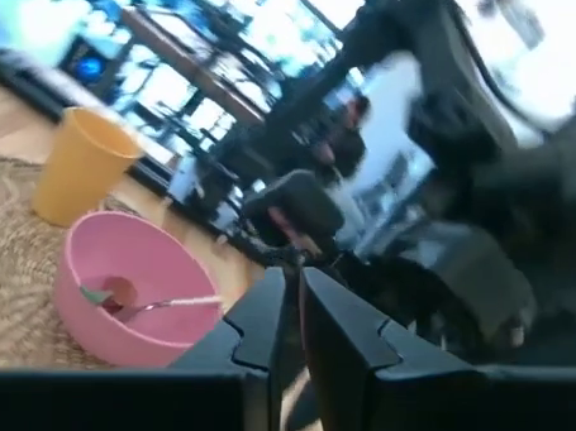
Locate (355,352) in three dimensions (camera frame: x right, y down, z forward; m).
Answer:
(0.011, 0.022, 0.066)

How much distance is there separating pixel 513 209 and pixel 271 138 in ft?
1.383

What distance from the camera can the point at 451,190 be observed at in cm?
25.7

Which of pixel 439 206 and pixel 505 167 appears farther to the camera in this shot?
pixel 439 206

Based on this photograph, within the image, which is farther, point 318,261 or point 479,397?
point 318,261

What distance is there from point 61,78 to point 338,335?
76.0 cm

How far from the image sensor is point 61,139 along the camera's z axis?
37.9cm

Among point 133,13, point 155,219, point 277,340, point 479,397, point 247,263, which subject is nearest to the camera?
point 479,397

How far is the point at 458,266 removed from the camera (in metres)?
0.206

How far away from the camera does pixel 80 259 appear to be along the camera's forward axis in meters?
0.354

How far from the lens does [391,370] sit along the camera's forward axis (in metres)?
0.058

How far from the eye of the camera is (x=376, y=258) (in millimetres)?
237

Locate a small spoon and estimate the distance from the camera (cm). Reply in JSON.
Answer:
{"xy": [160, 306], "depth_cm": 39.5}

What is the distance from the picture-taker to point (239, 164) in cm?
63.6

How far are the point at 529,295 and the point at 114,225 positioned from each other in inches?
12.96

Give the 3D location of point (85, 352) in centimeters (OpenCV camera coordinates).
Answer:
(-16.9, 11.4, 32.7)

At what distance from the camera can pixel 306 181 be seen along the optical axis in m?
0.228

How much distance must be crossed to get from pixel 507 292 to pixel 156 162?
581 millimetres
